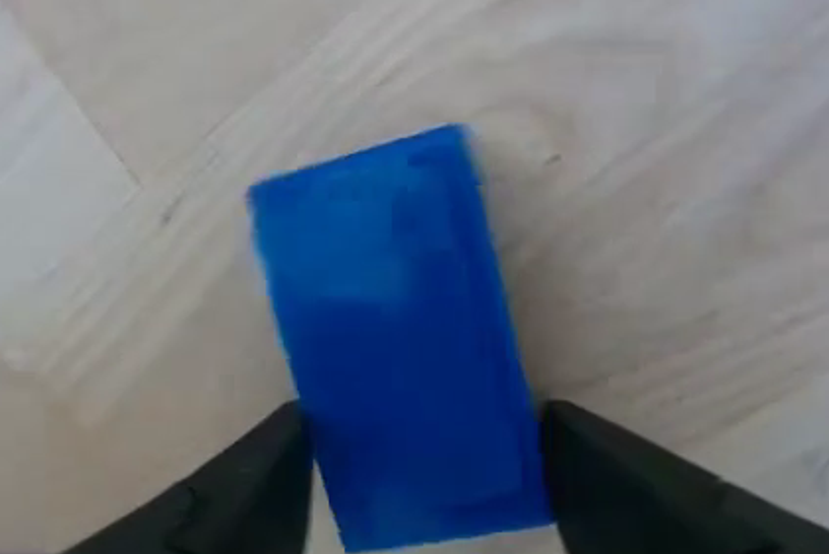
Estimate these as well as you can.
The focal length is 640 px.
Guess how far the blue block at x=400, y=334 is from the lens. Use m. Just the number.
0.093
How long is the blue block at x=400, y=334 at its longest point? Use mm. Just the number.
60
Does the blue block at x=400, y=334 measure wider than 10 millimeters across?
Yep.
